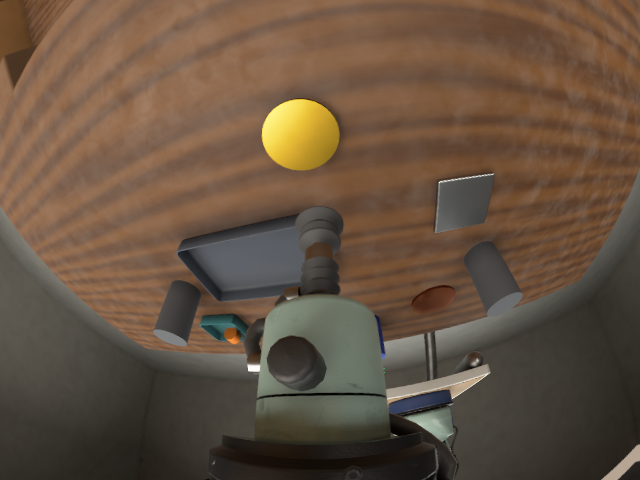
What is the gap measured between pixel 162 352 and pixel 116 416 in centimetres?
227.4

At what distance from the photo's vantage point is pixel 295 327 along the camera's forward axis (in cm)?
6.4

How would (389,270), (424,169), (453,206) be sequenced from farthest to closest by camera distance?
1. (389,270)
2. (453,206)
3. (424,169)

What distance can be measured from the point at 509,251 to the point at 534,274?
0.188 meters

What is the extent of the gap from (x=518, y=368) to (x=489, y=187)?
455.9cm

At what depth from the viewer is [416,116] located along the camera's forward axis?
0.734 feet

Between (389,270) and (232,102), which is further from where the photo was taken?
(389,270)

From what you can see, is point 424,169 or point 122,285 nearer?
point 424,169

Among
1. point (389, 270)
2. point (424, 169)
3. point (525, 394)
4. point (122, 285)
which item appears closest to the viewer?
point (424, 169)

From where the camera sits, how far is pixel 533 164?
0.813ft

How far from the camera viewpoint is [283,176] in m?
0.276

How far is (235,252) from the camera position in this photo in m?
0.359

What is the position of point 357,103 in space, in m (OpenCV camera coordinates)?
(0.038, -0.137, 0.217)

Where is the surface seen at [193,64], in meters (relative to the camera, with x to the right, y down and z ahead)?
(-0.127, -0.176, 0.178)

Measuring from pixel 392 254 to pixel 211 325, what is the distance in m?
0.452

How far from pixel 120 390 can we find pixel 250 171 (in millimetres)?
5899

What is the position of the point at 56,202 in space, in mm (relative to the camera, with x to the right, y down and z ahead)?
(-511, -73, 269)

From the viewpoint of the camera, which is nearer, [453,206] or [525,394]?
[453,206]

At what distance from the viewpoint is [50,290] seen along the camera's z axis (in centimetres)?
216.0

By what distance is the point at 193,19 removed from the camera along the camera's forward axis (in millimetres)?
143

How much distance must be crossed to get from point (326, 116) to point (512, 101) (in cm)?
22.9

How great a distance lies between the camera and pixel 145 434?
3.126 metres

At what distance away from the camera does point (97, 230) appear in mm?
323
